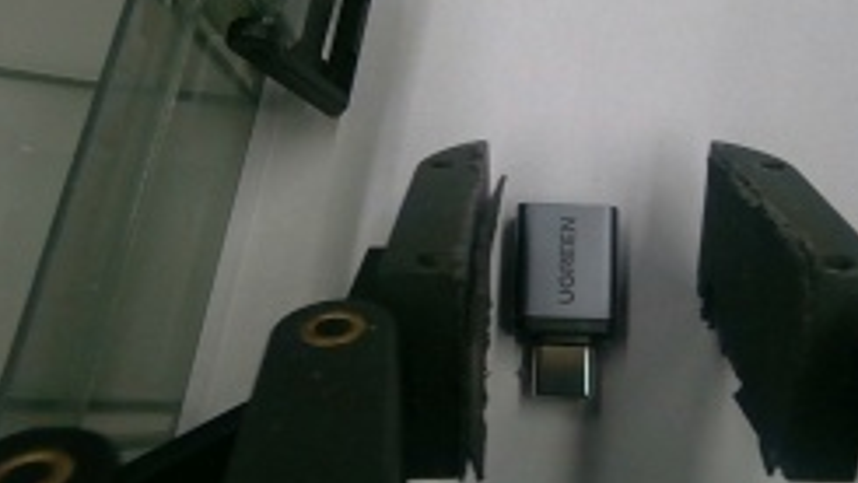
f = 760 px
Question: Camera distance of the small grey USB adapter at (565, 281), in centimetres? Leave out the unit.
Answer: 10.4

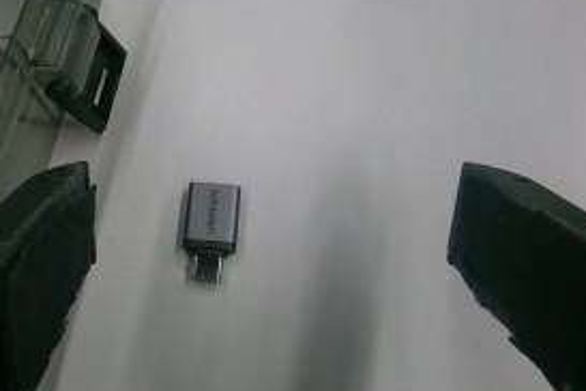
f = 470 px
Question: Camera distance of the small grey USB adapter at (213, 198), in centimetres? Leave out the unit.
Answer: 12.8

